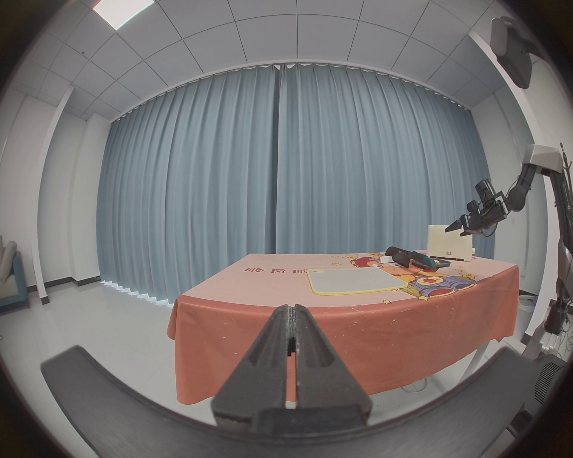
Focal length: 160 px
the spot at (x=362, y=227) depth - 130.4 centimeters
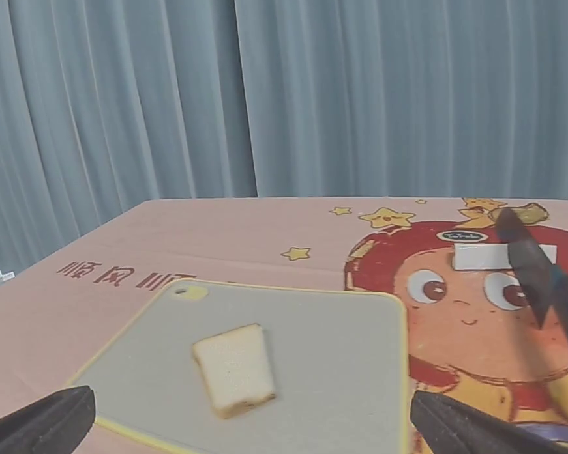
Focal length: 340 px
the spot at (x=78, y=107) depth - 131.5 centimeters
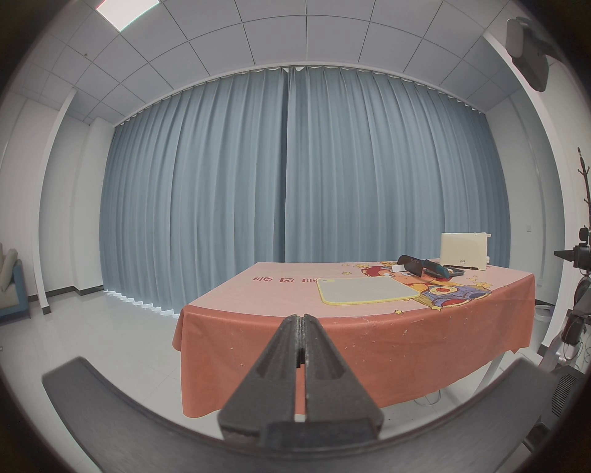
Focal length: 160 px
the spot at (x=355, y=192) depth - 131.0 centimeters
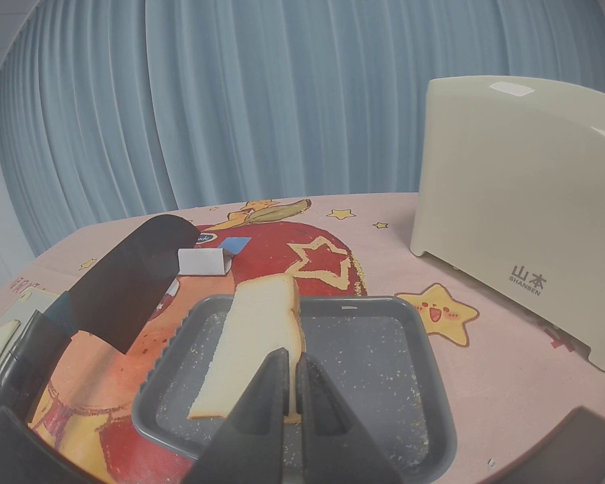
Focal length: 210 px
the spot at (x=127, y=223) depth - 42.1 centimeters
